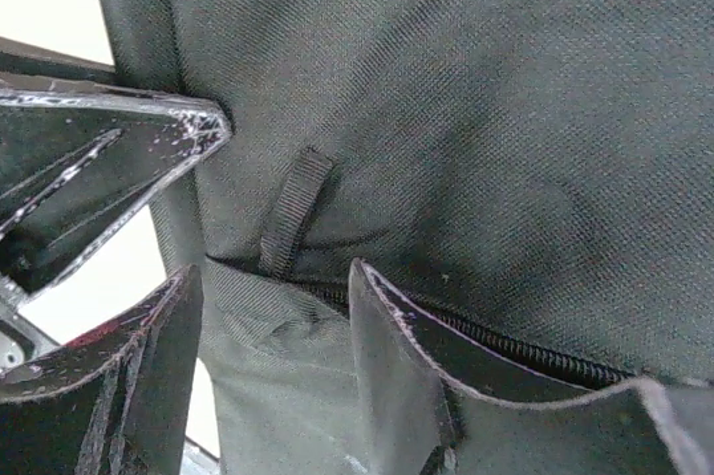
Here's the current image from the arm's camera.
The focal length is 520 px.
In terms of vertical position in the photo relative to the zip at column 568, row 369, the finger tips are further up.
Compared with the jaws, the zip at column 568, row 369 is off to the right.
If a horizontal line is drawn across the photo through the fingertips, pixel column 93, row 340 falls below it.
